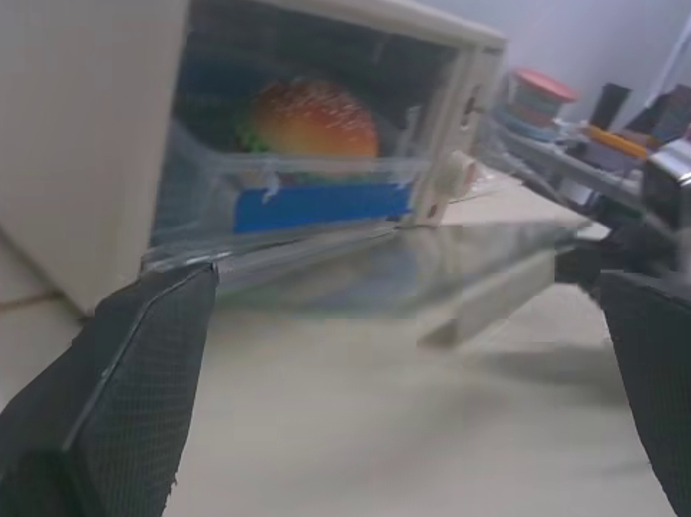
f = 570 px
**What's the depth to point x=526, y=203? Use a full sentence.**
Point x=526, y=203 appears at a camera distance of 68.7 centimetres.

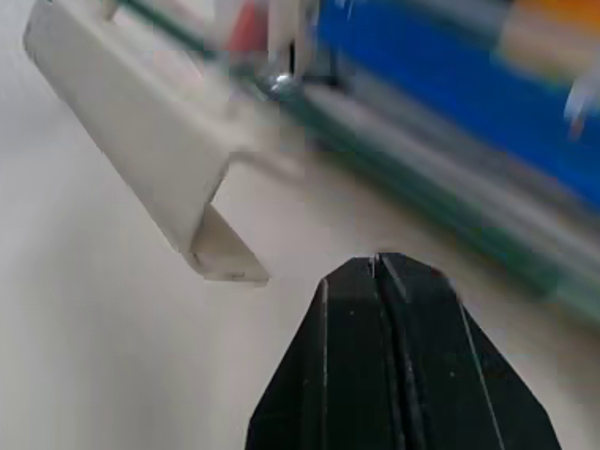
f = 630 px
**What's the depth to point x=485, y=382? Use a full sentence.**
Point x=485, y=382 appears at a camera distance of 6.4 centimetres.

